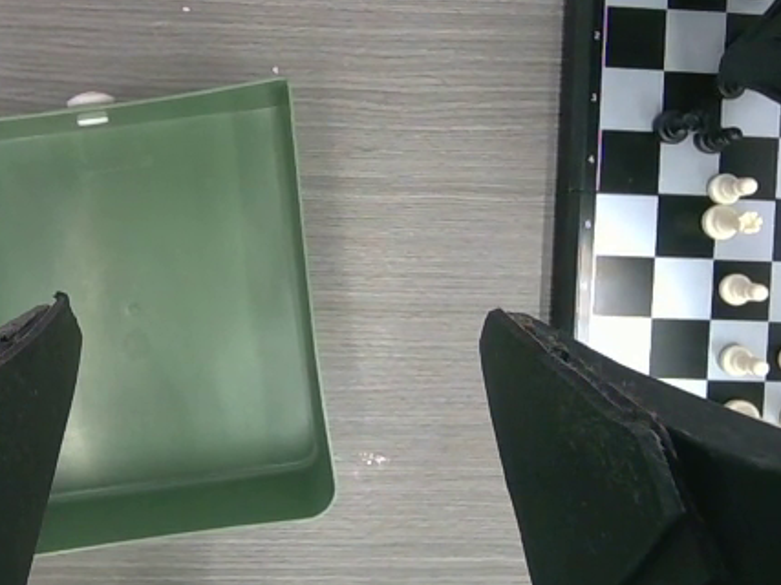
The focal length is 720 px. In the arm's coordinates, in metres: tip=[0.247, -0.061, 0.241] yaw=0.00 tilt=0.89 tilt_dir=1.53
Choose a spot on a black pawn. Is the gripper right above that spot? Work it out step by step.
Black pawn: pixel (710, 141)
Where the gripper would land: (270, 277)
Gap right in the image: about 0.222 m
Gap up in the image: about 0.067 m
Image right, in the arm's axes = (cos(yaw), sin(yaw)) = (cos(0.00), sin(0.00)) = (1.000, 0.000)
Image up, in the arm's axes = (-sin(yaw), cos(yaw)) = (0.000, 1.000)
Move = gap right * image right + gap up * image up = 0.222 * (1.000, 0.000) + 0.067 * (0.000, 1.000) = (0.222, 0.067) m
Goal = tip + move = (0.247, -0.061) + (0.222, 0.067) = (0.469, 0.006) m
Distance to move = sqrt(0.222^2 + 0.067^2) = 0.232 m
Lined up (within 0.02 m)? 0.232 >= 0.02, so no
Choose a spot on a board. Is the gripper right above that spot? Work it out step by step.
Board: pixel (637, 267)
Where the gripper would land: (270, 277)
Gap right in the image: about 0.189 m
Gap up in the image: about 0.004 m
Image right, in the arm's axes = (cos(yaw), sin(yaw)) = (cos(0.00), sin(0.00)) = (1.000, 0.000)
Image up, in the arm's axes = (-sin(yaw), cos(yaw)) = (0.000, 1.000)
Move = gap right * image right + gap up * image up = 0.189 * (1.000, 0.000) + 0.004 * (0.000, 1.000) = (0.189, 0.004) m
Goal = tip + move = (0.247, -0.061) + (0.189, 0.004) = (0.436, -0.057) m
Distance to move = sqrt(0.189^2 + 0.004^2) = 0.189 m
Lined up (within 0.02 m)? 0.189 >= 0.02, so no
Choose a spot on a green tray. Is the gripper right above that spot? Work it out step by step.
Green tray: pixel (149, 209)
Where the gripper would land: (270, 277)
Gap right in the image: about -0.062 m
Gap up in the image: about 0.035 m
Image right, in the arm's axes = (cos(yaw), sin(yaw)) = (cos(0.00), sin(0.00)) = (1.000, 0.000)
Image up, in the arm's axes = (-sin(yaw), cos(yaw)) = (0.000, 1.000)
Move = gap right * image right + gap up * image up = -0.062 * (1.000, 0.000) + 0.035 * (0.000, 1.000) = (-0.062, 0.035) m
Goal = tip + move = (0.247, -0.061) + (-0.062, 0.035) = (0.185, -0.026) m
Distance to move = sqrt((-0.062)^2 + 0.035^2) = 0.071 m
Lined up (within 0.02 m)? 0.071 >= 0.02, so no
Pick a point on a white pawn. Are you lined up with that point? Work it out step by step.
White pawn: pixel (727, 187)
Where the gripper would land: (270, 277)
Gap right in the image: about 0.231 m
Gap up in the image: about 0.045 m
Image right, in the arm's axes = (cos(yaw), sin(yaw)) = (cos(0.00), sin(0.00)) = (1.000, 0.000)
Image up, in the arm's axes = (-sin(yaw), cos(yaw)) = (0.000, 1.000)
Move = gap right * image right + gap up * image up = 0.231 * (1.000, 0.000) + 0.045 * (0.000, 1.000) = (0.231, 0.045) m
Goal = tip + move = (0.247, -0.061) + (0.231, 0.045) = (0.478, -0.016) m
Distance to move = sqrt(0.231^2 + 0.045^2) = 0.235 m
Lined up (within 0.02 m)? 0.235 >= 0.02, so no
